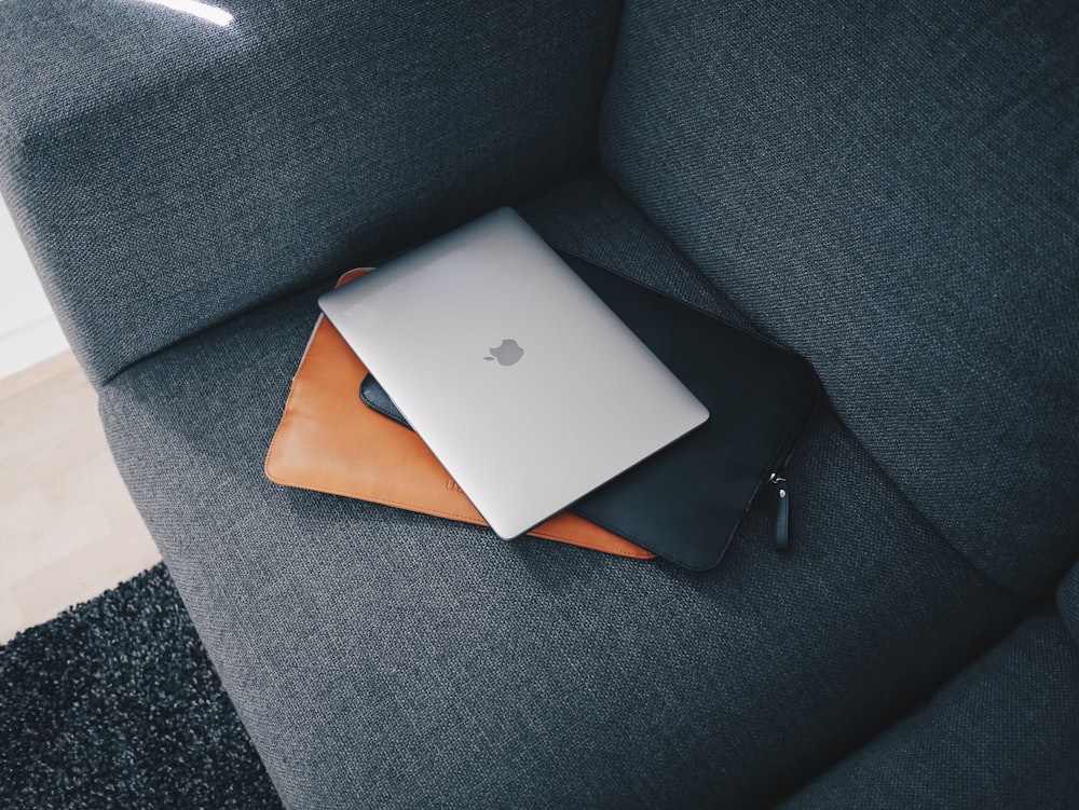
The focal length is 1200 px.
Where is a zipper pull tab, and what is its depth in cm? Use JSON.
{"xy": [782, 512], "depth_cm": 104.9}
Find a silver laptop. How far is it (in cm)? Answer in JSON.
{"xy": [509, 370], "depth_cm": 107.6}
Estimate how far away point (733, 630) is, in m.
1.027
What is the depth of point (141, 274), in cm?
107.7
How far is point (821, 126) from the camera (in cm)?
102.5
